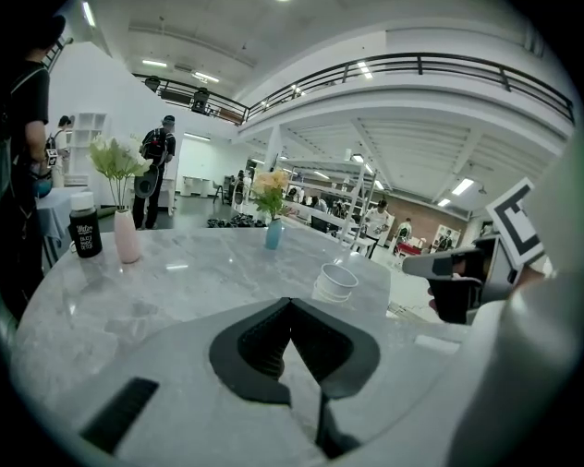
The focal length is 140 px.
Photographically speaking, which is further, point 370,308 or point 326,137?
point 326,137

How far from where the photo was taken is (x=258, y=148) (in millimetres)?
4719

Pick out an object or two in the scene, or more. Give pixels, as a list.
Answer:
- cups [334,281]

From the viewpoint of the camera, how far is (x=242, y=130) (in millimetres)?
3890

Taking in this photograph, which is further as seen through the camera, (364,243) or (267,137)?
(267,137)

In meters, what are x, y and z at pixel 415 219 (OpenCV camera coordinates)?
(4.705, -0.522, 4.302)

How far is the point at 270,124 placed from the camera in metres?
2.855

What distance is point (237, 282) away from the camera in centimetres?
31.7

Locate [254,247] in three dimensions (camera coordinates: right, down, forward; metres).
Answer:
(-0.143, 0.055, 0.522)

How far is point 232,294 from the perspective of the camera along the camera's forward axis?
277 mm

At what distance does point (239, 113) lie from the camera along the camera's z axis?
3.898 meters

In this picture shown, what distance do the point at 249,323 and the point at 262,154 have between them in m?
6.178

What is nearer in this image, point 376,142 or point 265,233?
point 265,233

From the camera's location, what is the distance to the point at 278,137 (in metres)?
2.747

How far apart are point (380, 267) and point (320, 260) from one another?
36.1cm

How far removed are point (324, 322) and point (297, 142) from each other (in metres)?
4.419

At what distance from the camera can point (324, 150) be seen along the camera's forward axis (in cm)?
420.4

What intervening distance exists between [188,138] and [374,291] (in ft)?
18.797
